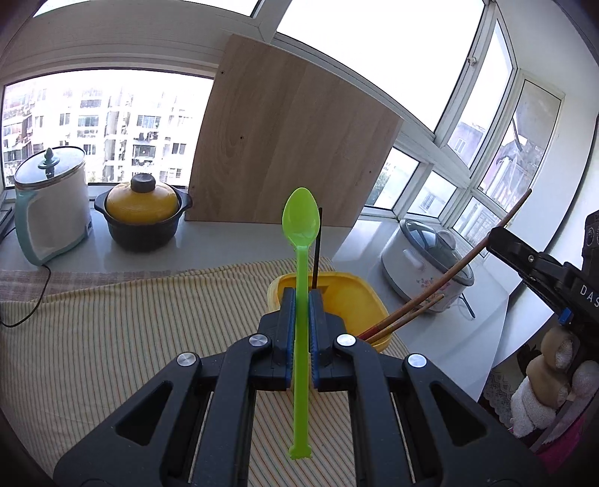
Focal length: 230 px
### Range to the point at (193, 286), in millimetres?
351 millimetres

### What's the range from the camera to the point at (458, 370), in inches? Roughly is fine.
16 inches

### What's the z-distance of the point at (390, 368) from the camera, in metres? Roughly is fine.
0.07 metres

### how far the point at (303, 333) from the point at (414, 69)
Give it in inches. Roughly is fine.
37 inches

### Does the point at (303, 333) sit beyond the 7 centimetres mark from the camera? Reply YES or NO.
YES

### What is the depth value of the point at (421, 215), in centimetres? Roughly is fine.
132 centimetres

